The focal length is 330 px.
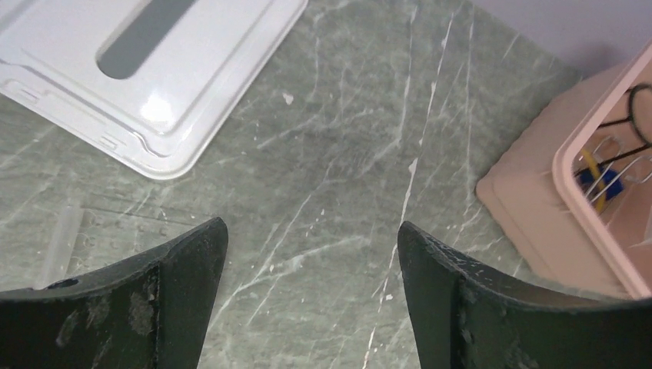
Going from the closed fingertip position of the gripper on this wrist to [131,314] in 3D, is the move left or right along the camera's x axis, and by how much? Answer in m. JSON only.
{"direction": "left", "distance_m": 0.039}

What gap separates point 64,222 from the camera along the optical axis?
11.63 inches

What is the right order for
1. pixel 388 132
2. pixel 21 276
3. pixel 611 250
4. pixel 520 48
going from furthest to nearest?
1. pixel 520 48
2. pixel 388 132
3. pixel 611 250
4. pixel 21 276

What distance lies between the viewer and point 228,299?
33.2cm

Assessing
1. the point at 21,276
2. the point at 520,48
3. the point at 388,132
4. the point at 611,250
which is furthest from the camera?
the point at 520,48

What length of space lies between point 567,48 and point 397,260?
0.454 metres

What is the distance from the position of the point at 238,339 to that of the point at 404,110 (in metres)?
0.332

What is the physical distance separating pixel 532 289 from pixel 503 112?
0.489 metres

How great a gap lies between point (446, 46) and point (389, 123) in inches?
6.23

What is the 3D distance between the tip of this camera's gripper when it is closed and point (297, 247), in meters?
0.220

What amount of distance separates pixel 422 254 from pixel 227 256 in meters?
0.267

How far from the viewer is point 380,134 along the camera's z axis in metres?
0.416

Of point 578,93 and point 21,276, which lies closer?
point 21,276

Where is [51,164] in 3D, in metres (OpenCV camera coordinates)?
(-0.248, -0.020, 0.298)

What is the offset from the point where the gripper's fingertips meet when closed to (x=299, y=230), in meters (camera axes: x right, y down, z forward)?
(-0.022, 0.031, 0.217)

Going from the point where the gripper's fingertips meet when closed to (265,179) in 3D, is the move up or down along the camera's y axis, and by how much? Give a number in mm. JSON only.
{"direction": "up", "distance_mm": 25}

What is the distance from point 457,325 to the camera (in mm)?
82

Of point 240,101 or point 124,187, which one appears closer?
point 124,187

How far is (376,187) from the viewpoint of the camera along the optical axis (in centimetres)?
40.4

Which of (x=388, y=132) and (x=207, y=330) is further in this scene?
(x=388, y=132)

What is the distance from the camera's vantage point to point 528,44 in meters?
0.530

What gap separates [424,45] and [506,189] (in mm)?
223

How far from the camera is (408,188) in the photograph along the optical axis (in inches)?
16.49

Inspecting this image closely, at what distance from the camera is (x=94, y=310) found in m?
0.063

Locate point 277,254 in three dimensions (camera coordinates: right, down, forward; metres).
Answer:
(-0.050, 0.072, 0.355)

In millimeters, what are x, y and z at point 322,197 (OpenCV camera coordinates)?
(-3, 12, 380)

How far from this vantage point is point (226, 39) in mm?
354
